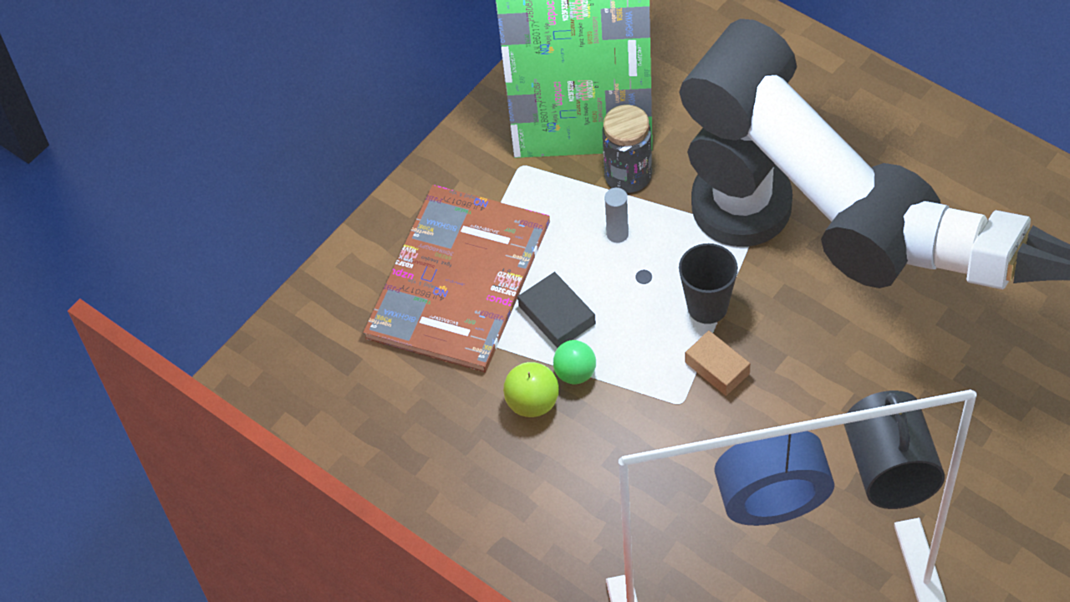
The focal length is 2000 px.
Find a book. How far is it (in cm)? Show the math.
Pixel: (457, 278)
Edges: (400, 252), (515, 301)
Size in pixels = √((515 - 400)² + (301 - 252)²) = 125 px
True size ≈ 16.7 cm
Depth = focal length × true size / size in pixels = 2000 × 16.7 / 125 = 267.2 cm
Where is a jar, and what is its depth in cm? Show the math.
Pixel: (627, 148)
Edges: (603, 149), (651, 147)
Size in pixels = √((651 - 603)² + (149 - 147)²) = 48 px
True size ≈ 6.1 cm
Depth = focal length × true size / size in pixels = 2000 × 6.1 / 48 = 254.2 cm
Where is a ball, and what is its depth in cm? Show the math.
Pixel: (574, 362)
Edges: (552, 362), (596, 362)
Size in pixels = 596 - 552 = 44 px
True size ≈ 5.3 cm
Depth = focal length × true size / size in pixels = 2000 × 5.3 / 44 = 240.9 cm
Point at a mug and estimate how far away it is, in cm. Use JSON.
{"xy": [894, 453], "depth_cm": 196.2}
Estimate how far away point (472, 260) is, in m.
2.575
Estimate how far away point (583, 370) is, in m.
2.448
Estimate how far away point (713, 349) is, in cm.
246.8
